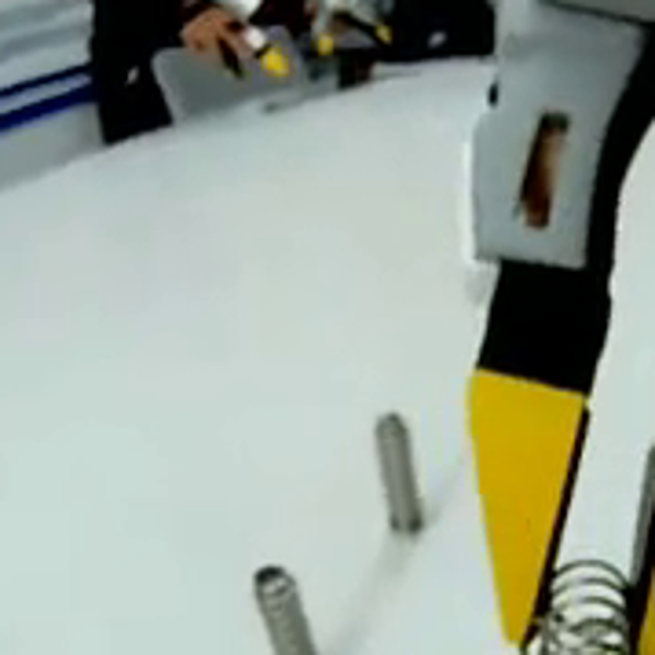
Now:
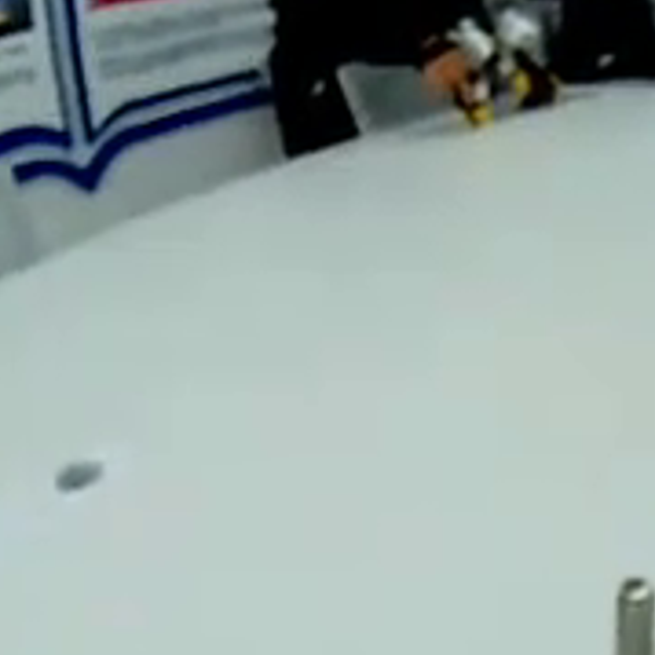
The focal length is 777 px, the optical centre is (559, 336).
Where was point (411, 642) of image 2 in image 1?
[92, 640]
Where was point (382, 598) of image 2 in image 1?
[73, 593]
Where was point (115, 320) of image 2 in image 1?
out of view
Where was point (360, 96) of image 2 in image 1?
[174, 84]
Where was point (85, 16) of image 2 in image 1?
out of view
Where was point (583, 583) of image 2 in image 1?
hidden
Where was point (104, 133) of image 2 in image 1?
out of view
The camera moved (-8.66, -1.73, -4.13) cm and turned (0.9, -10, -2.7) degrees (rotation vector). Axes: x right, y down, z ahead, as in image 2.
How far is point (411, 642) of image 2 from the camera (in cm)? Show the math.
In image 1: (92, 640)
Lens distortion: too large to triangulate
Estimated depth ≈ 34.0 cm
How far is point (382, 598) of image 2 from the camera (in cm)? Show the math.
In image 1: (73, 593)
Lens distortion: too large to triangulate
Estimated depth ≈ 36.7 cm
